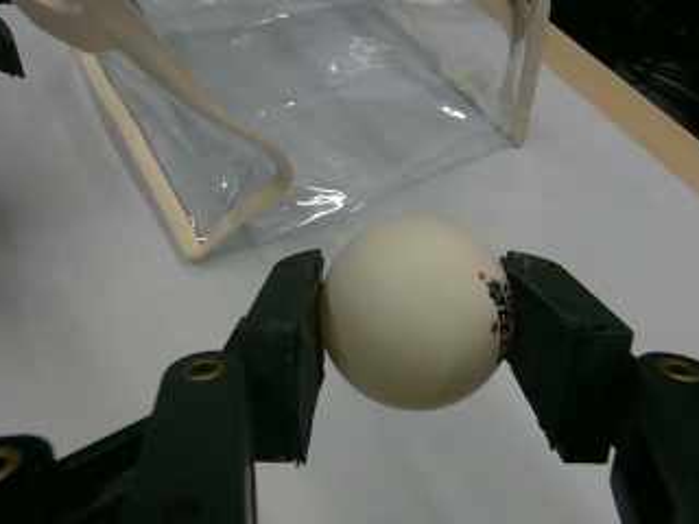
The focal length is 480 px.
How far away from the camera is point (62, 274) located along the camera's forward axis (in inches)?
9.69

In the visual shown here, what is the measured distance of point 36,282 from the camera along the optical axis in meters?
0.242

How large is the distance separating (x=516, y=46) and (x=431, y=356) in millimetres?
290

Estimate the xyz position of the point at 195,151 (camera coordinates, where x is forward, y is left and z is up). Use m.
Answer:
(0.300, 0.095, 0.069)

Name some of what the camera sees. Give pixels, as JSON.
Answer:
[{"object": "white ball", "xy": [416, 313]}]

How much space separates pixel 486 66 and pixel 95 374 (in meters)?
0.358

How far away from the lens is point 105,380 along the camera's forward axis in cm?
21.9

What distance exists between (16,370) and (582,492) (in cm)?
26.2

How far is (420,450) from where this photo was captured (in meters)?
0.216

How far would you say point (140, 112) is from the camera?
313 mm

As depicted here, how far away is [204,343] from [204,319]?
0.013 m

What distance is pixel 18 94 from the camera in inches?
12.28

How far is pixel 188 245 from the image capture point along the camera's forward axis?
0.255 m

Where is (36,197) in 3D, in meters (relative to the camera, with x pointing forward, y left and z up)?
(0.270, 0.172, 0.036)

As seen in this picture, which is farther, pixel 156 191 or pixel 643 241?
pixel 643 241

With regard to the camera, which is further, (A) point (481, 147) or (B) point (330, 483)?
(A) point (481, 147)

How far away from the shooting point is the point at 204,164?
0.970ft

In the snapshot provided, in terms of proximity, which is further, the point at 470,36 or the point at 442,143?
the point at 470,36
